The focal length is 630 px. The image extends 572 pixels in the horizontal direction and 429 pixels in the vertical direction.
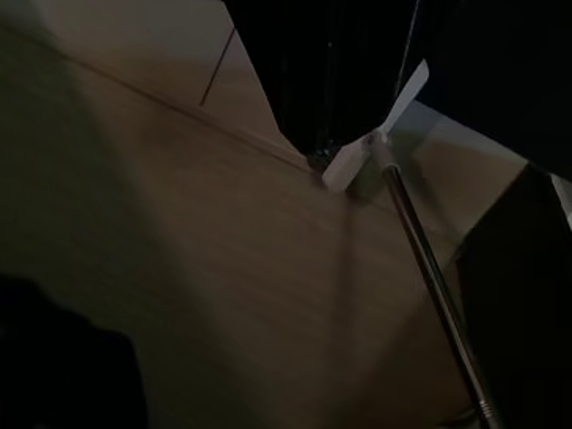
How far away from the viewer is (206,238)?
94.1 cm

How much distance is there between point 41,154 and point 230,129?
0.290 m

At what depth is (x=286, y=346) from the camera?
104.2cm

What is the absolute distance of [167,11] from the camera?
76.8cm

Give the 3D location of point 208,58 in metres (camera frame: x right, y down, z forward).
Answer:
(-0.101, -0.200, 0.794)

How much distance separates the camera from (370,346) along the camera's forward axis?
101.5cm

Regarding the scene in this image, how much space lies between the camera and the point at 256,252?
94.2 centimetres

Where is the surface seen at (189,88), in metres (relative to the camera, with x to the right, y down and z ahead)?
(-0.128, -0.167, 0.818)

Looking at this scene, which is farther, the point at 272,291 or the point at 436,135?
the point at 272,291

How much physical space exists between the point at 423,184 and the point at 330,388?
16.97 inches

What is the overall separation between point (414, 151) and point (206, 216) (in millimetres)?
313

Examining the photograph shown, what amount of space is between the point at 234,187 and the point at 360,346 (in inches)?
13.55

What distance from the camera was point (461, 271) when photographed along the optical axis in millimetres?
867

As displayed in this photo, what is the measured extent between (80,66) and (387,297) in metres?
0.552

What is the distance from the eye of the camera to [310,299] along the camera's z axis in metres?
0.978

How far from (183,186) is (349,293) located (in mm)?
300

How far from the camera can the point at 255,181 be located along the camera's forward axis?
2.879 ft

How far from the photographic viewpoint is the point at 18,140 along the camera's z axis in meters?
0.894

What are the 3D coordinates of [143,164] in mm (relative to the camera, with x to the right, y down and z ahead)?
(-204, -73, 887)
